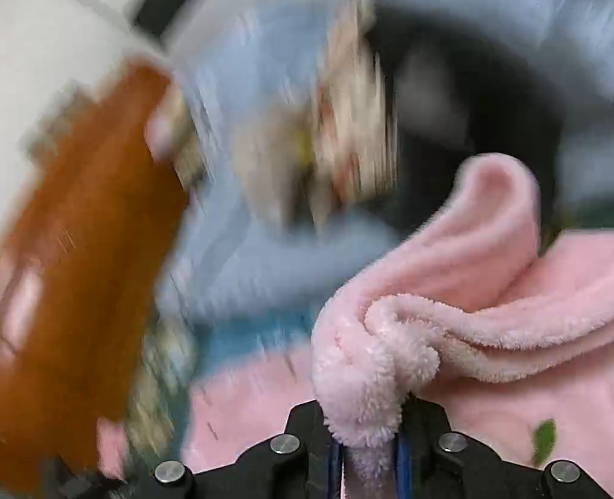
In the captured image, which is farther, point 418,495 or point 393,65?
point 393,65

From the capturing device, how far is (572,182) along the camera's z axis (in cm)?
24.8

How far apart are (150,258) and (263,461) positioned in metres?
1.216

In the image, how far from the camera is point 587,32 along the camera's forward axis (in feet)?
0.590

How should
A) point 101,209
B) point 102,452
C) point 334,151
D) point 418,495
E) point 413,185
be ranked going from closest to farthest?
1. point 418,495
2. point 413,185
3. point 334,151
4. point 102,452
5. point 101,209

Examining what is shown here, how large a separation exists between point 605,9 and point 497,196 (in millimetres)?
227

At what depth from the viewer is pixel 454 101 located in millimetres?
236

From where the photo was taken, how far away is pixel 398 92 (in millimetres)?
244

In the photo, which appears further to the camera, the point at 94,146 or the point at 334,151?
the point at 94,146

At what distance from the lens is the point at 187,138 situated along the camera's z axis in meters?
1.190

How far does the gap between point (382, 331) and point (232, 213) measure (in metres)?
0.680

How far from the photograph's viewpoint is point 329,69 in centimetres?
41.4

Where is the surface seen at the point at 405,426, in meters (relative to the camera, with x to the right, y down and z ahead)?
(0.023, 0.043, 0.081)

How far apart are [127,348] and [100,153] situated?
27.11 inches

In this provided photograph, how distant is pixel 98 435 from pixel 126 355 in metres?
0.270

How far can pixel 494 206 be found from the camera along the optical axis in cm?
12.8

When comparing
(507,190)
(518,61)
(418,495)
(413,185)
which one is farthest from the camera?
(413,185)

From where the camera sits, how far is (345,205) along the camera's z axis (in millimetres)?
433

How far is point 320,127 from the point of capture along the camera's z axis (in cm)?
42.8

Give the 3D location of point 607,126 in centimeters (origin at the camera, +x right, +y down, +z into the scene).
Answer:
(24.5, -11.0, 22.2)

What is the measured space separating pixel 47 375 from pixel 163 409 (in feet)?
1.425

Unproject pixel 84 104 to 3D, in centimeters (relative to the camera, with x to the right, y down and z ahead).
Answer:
(-90.5, -58.1, 120.3)

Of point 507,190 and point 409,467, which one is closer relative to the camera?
point 409,467
